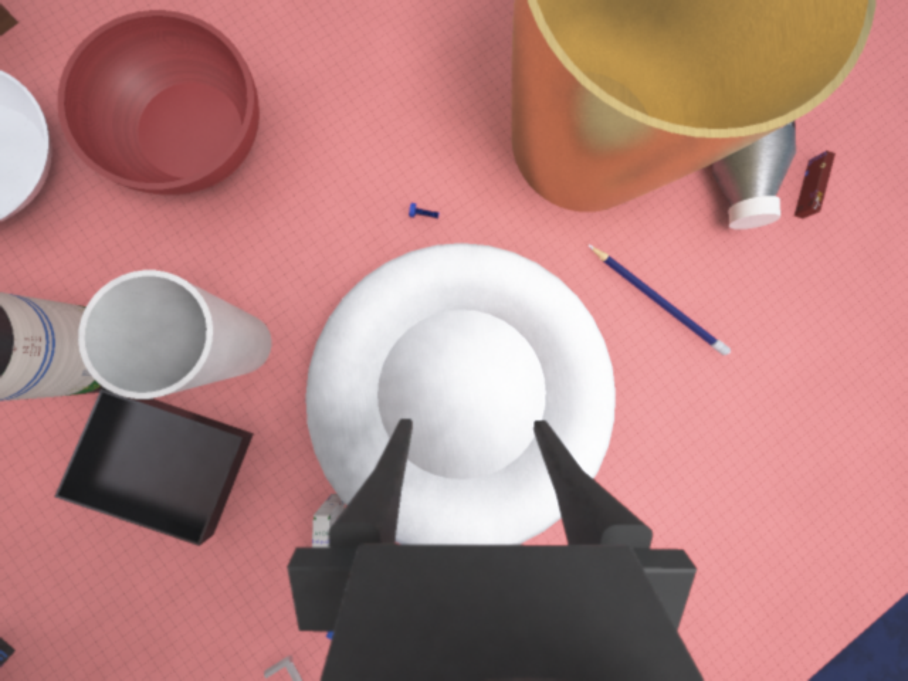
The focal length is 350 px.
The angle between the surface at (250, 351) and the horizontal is 83 degrees.
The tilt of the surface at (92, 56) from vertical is 9 degrees.
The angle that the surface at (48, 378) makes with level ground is 90 degrees.
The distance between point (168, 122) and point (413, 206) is 206mm.
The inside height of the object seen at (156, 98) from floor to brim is 34mm.
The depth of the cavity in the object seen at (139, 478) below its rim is 14mm.
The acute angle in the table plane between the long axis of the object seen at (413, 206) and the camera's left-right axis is 11 degrees.
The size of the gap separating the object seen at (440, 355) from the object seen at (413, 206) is 28mm.
